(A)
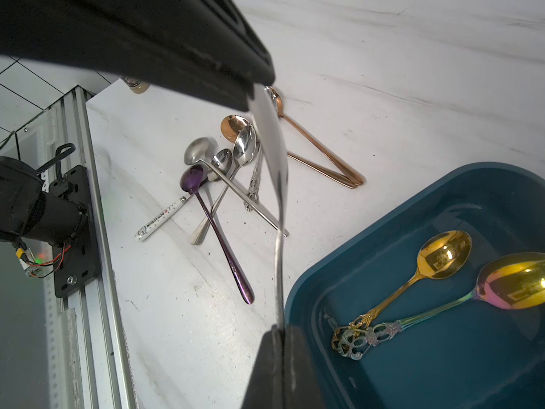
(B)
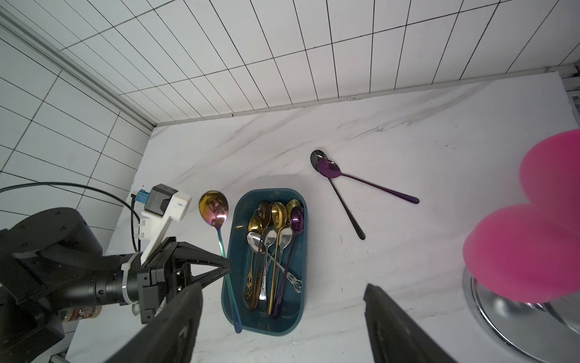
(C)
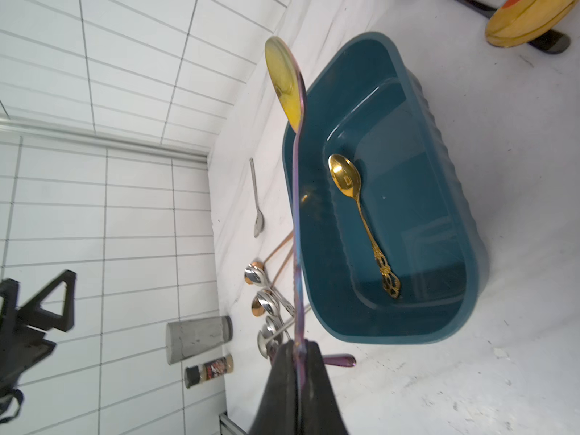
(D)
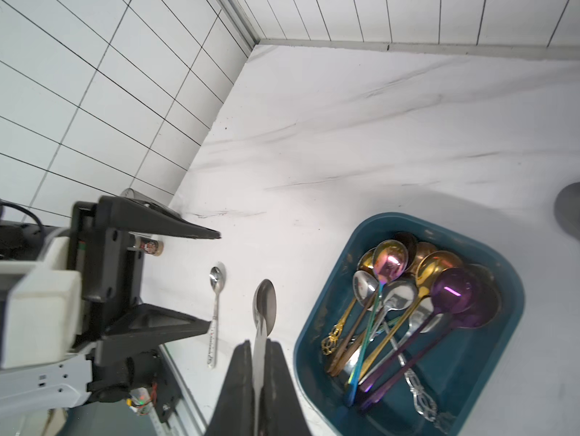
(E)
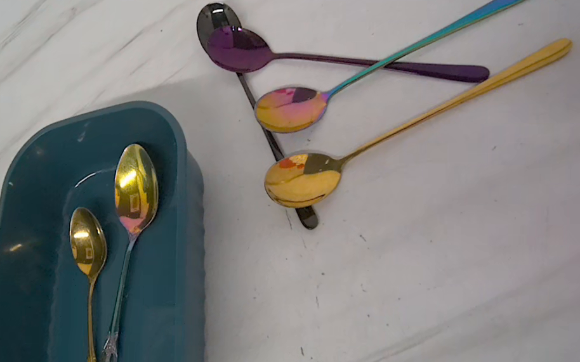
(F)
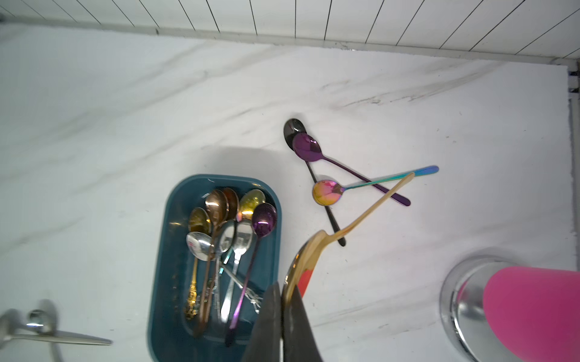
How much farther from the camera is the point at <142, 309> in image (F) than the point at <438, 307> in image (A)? 8.8 centimeters
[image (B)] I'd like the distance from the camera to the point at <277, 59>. 48.8 centimeters
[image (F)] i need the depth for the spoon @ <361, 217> 32.7 centimeters
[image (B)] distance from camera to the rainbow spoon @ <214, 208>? 30.4 centimeters
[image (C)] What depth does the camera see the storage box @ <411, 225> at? 23.3 centimeters
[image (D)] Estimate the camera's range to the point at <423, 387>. 31.3 centimeters
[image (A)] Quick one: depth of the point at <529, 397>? 19.4 centimeters
